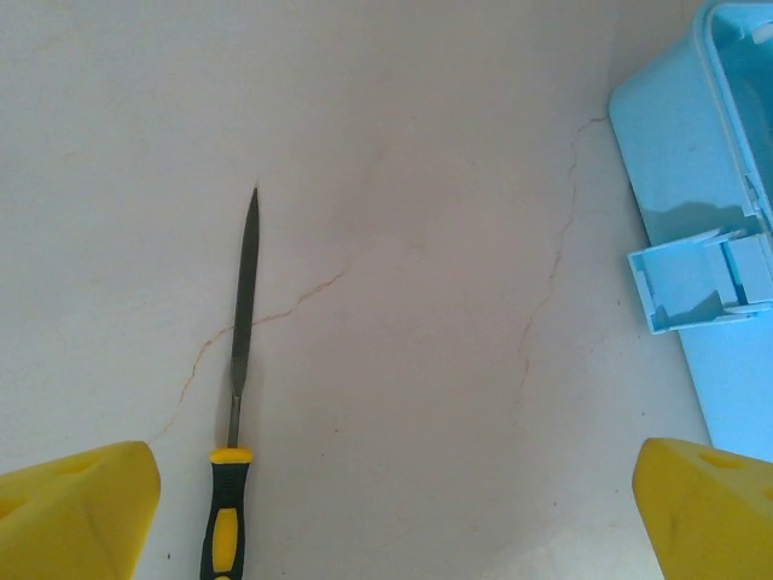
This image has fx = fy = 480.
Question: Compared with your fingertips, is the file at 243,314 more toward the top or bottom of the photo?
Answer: top

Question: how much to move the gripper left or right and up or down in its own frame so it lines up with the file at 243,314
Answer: left by 6.6 centimeters, down by 2.9 centimeters

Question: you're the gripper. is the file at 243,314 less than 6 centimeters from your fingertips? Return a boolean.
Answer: false

